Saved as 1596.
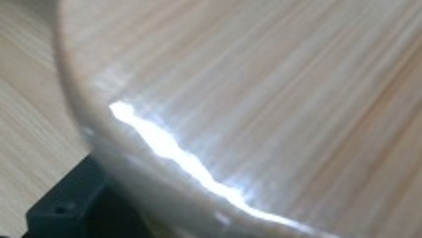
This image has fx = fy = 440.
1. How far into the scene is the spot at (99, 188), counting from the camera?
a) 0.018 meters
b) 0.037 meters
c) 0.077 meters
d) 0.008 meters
c
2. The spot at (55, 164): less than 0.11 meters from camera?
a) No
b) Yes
a
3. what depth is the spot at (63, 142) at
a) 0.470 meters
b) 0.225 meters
b
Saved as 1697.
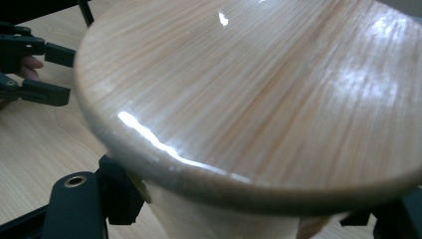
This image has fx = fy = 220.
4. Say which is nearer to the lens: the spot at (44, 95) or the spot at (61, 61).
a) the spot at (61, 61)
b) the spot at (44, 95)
b
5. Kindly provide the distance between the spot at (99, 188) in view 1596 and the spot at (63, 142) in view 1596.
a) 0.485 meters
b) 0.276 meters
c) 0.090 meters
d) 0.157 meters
d
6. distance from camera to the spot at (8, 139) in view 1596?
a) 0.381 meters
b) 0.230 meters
b
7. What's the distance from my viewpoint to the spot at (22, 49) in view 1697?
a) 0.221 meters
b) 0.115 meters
a
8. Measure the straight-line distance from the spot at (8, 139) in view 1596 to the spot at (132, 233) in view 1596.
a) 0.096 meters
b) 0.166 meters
b
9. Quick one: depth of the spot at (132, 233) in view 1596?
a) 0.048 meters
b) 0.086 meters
b
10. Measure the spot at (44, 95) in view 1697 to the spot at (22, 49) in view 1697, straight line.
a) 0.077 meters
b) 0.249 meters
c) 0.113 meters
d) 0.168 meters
a
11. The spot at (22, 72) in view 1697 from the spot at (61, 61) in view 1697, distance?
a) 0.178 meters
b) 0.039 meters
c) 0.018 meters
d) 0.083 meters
b
